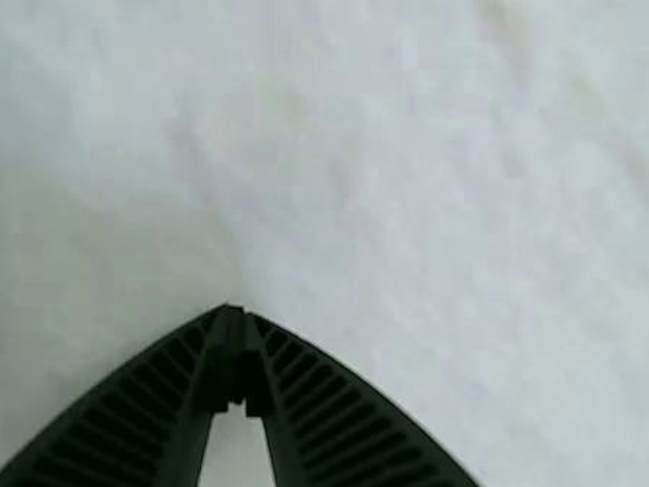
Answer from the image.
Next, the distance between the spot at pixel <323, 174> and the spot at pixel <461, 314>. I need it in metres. About 0.037 m.
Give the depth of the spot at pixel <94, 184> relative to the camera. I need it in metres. I'd estimate 0.121 m.
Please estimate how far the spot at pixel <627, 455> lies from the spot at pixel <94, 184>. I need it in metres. ~0.114 m
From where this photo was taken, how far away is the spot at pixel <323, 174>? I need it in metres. Close to 0.122 m.
